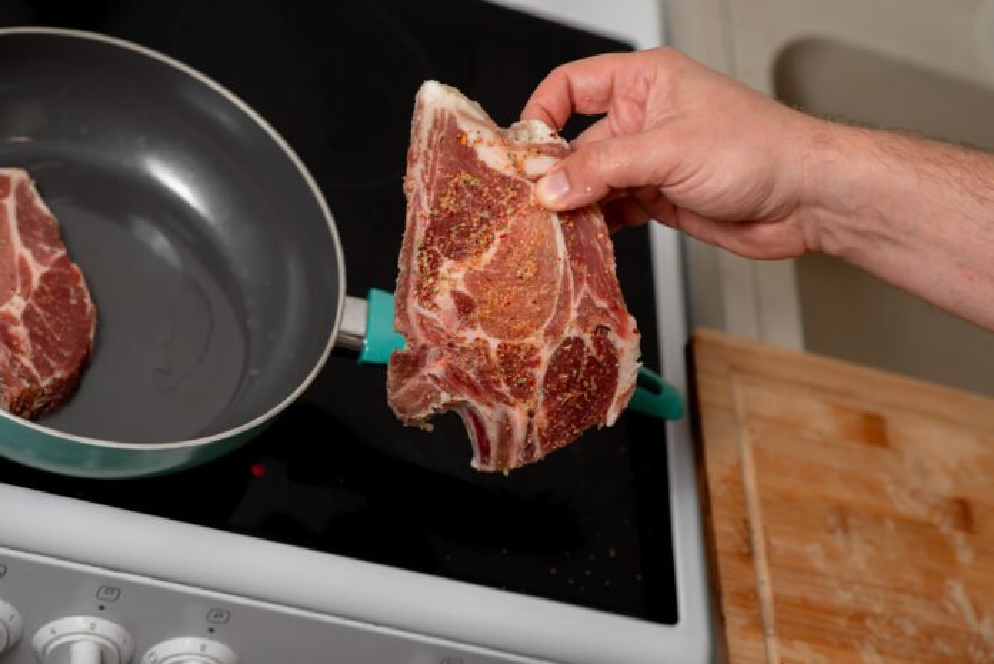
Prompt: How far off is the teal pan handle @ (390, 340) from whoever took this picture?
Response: about 83.2 centimetres

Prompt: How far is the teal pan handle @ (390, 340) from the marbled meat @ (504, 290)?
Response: about 7.6 centimetres

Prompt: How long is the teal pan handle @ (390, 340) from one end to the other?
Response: about 16.4 centimetres

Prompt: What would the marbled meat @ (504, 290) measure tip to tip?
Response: about 18.1 centimetres

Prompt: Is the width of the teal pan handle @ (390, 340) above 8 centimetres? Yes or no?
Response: no

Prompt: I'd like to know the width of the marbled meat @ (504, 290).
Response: about 10.7 centimetres

